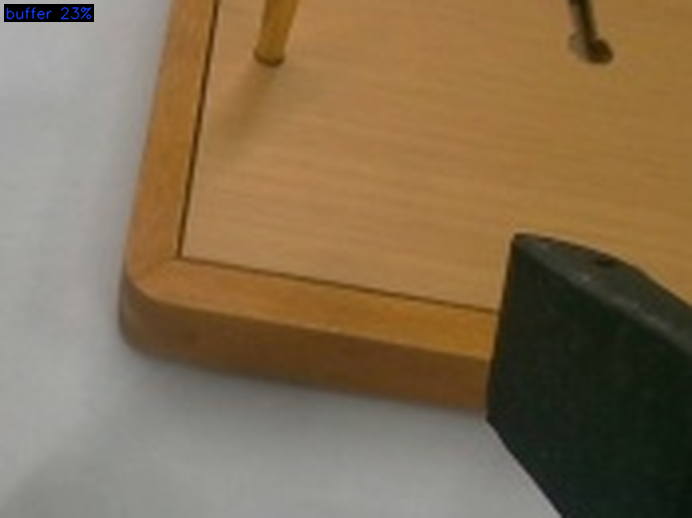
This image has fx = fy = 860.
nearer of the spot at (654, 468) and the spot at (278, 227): the spot at (654, 468)
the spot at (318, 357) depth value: 14.3 cm
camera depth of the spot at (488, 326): 14.5 cm
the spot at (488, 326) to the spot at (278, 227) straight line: 3.7 cm
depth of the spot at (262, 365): 14.5 cm
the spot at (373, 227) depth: 15.0 cm
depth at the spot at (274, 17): 15.9 cm
